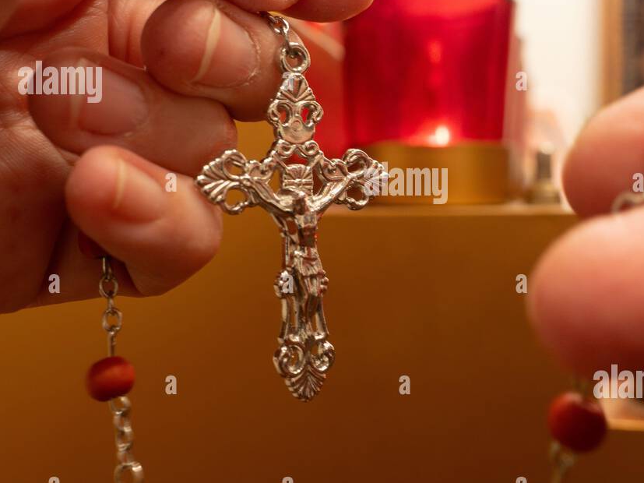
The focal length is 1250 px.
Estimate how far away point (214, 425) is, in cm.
21.4
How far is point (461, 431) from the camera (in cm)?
21.8
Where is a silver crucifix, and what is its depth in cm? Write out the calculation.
Location: (295, 209)
Edges: (283, 18), (304, 398)
Size in the image = √((304 − 283)² + (398 − 18)²) = 381 px
Physical size ≈ 5.2 cm
Distance = focal length × physical size / size in the image = 1250 × 5.2 / 381 = 17.1 cm
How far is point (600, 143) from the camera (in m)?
0.158
